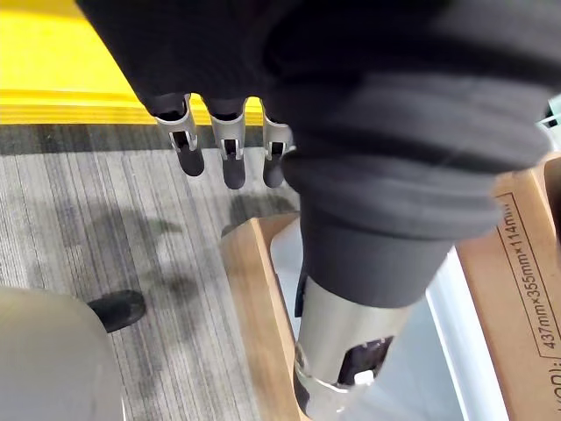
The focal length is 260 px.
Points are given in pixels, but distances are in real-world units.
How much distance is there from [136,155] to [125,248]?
203 mm

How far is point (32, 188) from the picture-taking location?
485 millimetres

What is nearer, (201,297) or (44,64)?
(44,64)

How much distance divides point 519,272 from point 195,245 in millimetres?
545

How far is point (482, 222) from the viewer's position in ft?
0.191

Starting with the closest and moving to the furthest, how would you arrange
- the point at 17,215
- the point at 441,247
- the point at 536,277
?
the point at 441,247 → the point at 536,277 → the point at 17,215

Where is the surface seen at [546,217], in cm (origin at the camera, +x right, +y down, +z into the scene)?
(17.7, -0.1, 17.8)

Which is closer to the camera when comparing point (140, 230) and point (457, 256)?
point (457, 256)

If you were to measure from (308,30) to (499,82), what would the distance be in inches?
1.31

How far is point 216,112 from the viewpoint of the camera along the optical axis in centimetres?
14.3

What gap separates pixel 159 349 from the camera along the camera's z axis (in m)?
0.516

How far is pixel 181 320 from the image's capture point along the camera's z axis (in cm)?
54.3

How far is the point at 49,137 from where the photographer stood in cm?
51.4

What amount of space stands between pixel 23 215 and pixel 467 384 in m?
0.685

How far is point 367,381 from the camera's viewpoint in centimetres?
9.1

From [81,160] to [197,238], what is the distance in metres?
0.271

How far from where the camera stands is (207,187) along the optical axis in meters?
0.633

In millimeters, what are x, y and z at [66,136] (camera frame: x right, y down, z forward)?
(-440, -165, 528)

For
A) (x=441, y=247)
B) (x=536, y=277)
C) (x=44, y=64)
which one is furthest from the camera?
(x=44, y=64)

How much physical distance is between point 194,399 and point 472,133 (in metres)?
0.640

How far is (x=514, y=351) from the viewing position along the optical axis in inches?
7.94

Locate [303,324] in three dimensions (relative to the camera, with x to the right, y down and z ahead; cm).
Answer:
(0.6, 3.5, 8.9)

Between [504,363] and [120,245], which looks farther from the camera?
[120,245]
